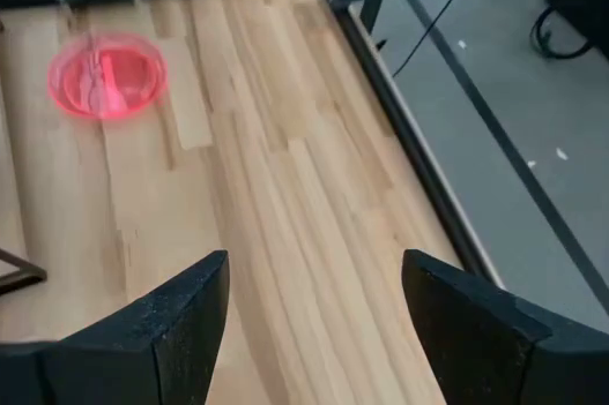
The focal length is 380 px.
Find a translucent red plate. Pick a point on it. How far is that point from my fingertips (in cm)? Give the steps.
Where the fingertips would meet: pixel (320, 263), depth: about 10.9 cm
Translucent red plate: pixel (109, 69), depth: about 52.9 cm
Forward = object depth - fingertip depth = 52.9 - 10.9 = 42.0 cm
Right of the fingertips: about -26.0 cm
Down from the fingertips: about -20.4 cm
Straight-line distance = sqrt(forward^2 + right^2 + down^2) = sqrt(42.0^2 + (-26.0)^2 + (-20.4)^2) = 53.4 cm
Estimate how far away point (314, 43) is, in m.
0.60
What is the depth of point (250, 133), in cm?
51.0
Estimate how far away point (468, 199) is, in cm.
148.8
